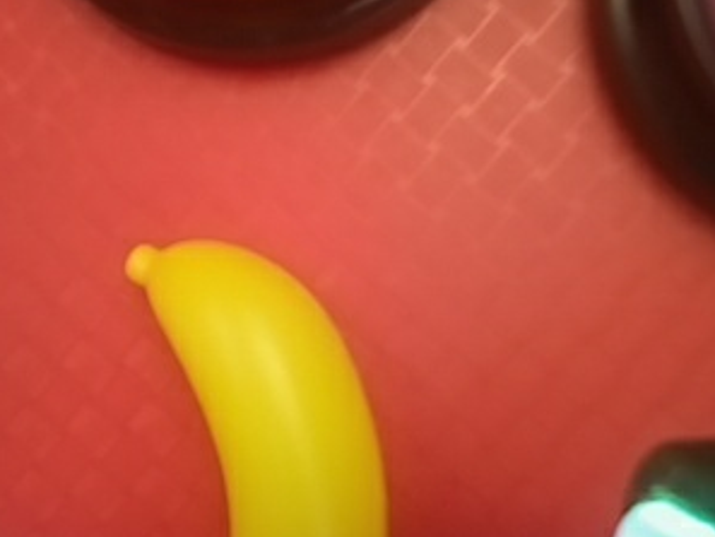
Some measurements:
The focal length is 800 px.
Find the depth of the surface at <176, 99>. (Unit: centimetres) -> 13.8 cm
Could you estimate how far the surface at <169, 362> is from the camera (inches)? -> 5.4 in
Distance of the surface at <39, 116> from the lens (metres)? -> 0.139 m
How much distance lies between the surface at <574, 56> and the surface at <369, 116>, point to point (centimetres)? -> 3.6 cm
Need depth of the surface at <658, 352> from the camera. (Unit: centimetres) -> 13.4 cm
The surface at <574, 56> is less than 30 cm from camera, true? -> yes
